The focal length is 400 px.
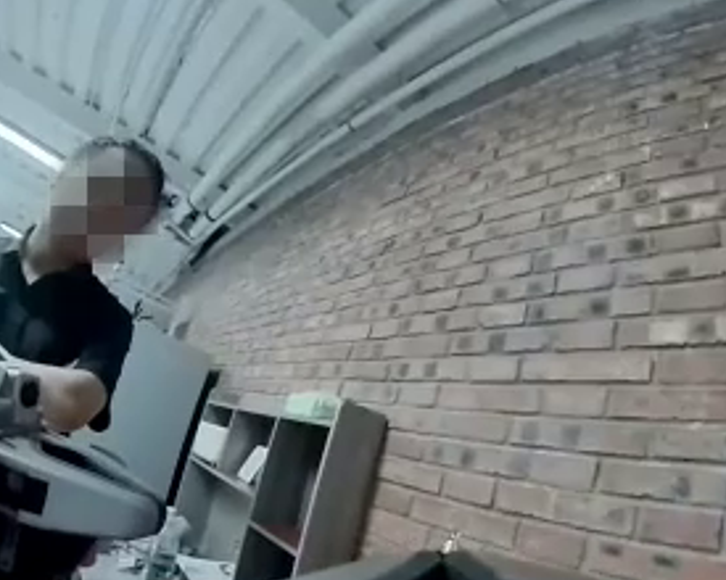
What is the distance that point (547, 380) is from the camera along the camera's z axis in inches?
24.88

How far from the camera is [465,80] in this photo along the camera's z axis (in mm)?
1467

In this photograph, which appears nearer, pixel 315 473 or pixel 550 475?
pixel 550 475

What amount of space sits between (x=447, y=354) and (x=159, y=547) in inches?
32.52

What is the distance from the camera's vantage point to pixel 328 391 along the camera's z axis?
114.7 centimetres

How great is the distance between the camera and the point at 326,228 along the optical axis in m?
1.79

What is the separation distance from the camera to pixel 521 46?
124.2 cm

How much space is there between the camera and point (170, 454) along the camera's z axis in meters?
1.64

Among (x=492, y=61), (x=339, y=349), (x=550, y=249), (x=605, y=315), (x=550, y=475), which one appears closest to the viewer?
(x=550, y=475)

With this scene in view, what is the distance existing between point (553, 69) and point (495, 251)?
737 millimetres

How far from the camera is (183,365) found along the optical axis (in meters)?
1.77

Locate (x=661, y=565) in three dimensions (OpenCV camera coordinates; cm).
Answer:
(38.3, 35.6, 34.4)

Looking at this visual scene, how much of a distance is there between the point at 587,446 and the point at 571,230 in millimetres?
458

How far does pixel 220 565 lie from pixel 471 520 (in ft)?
2.90

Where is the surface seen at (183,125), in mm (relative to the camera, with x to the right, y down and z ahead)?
(-1318, -1210, 2838)

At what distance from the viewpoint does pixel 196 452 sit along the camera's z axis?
1.32 meters

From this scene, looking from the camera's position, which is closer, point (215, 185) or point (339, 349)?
point (339, 349)

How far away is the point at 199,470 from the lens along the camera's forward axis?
1389mm

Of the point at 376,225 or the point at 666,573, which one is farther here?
the point at 376,225

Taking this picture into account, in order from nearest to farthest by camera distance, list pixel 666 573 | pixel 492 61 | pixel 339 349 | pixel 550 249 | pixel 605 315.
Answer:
pixel 666 573
pixel 605 315
pixel 550 249
pixel 339 349
pixel 492 61

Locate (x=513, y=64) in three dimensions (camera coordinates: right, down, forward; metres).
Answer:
(0.508, -0.842, 1.314)

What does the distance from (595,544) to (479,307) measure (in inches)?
21.30

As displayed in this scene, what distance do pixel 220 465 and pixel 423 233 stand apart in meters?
0.96
